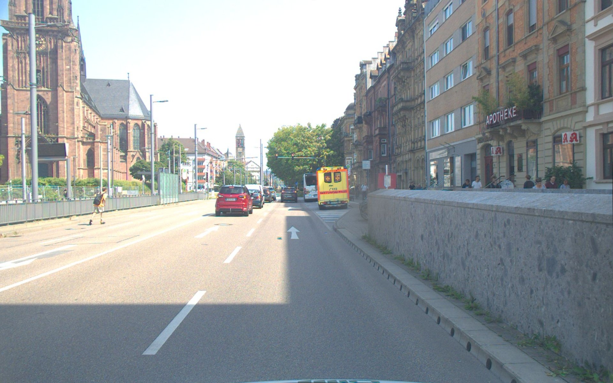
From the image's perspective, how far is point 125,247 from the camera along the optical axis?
13.3 meters

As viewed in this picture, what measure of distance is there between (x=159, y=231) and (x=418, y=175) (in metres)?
39.4

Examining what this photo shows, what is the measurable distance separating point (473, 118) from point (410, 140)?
17580 mm

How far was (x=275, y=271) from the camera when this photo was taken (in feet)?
31.6

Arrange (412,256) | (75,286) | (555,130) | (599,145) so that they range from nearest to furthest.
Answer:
(75,286) < (412,256) < (599,145) < (555,130)

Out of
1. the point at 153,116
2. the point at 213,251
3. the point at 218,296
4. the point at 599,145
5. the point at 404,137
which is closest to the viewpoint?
the point at 218,296

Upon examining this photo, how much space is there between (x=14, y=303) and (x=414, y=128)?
164 ft

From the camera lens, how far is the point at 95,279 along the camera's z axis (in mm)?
8599

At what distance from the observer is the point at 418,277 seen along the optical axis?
8.32 meters

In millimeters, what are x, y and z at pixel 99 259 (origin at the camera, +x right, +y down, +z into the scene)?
(-4495, 1452, 10950)

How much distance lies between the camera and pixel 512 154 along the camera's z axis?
103ft

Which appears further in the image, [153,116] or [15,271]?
[153,116]

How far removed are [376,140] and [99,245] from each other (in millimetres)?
57611

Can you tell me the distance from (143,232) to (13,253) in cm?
543

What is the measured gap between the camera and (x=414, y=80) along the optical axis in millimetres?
54212

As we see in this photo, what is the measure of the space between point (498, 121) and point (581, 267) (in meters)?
27.5

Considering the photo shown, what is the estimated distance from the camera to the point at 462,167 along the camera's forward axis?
39.7 metres

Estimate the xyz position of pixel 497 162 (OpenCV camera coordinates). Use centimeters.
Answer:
(1179, -157, 3274)

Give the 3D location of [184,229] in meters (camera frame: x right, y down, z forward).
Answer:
(-4.65, 1.43, 18.87)

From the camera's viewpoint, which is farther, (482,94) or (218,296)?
(482,94)

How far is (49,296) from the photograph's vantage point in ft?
24.2

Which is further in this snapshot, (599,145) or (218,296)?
(599,145)

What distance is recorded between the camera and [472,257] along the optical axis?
6522 mm
